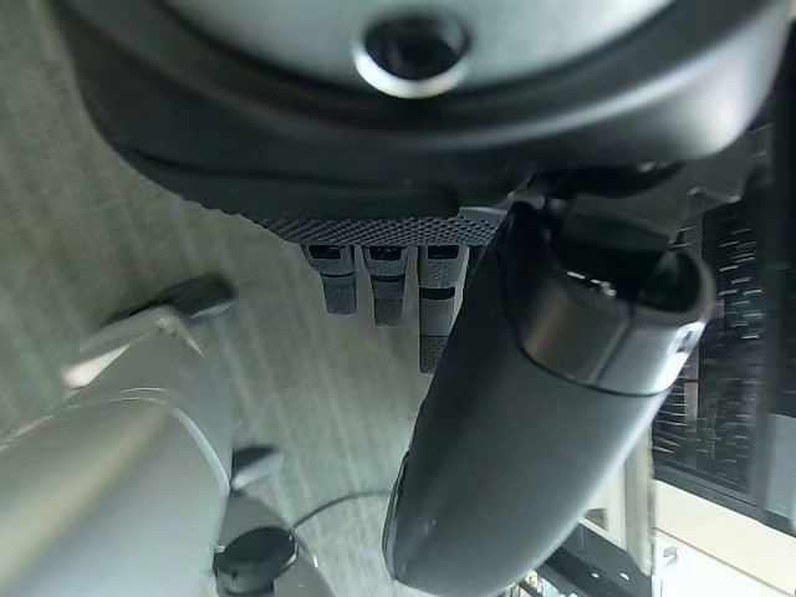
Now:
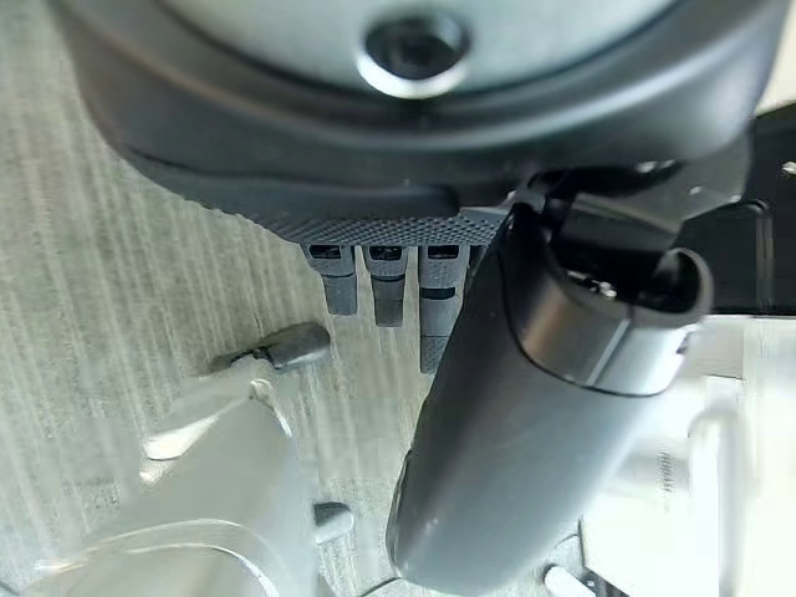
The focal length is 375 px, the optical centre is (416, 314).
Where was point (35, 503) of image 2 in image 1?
out of view
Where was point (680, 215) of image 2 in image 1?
on the gripper
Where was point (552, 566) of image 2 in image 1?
hidden
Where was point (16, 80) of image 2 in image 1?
out of view
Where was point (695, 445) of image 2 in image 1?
hidden
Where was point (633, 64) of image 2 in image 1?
on the gripper
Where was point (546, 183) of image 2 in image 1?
on the gripper
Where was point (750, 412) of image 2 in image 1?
hidden
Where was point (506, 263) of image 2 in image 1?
on the gripper
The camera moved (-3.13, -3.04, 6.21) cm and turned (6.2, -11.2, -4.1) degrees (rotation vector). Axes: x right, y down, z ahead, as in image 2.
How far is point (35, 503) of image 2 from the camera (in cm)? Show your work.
In image 1: out of view, so can't triangulate
Estimated depth ~ 54.3 cm
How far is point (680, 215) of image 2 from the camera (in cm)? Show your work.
In image 1: it moves with the camera, so can't triangulate
Estimated depth ~ 5.8 cm
